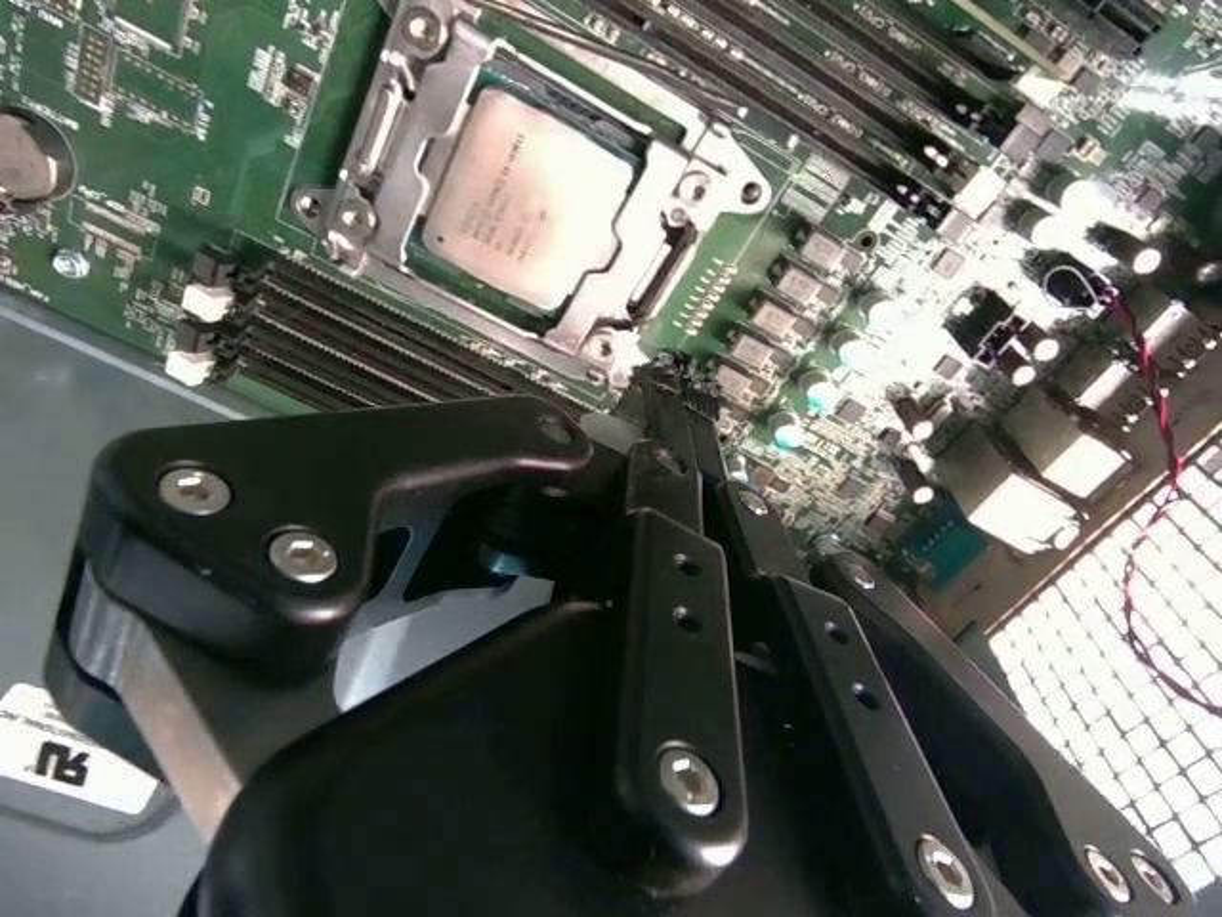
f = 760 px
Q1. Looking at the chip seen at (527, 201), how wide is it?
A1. 44 millimetres

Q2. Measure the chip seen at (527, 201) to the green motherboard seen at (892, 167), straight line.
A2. 86 millimetres

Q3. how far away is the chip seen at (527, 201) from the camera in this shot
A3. 179 millimetres

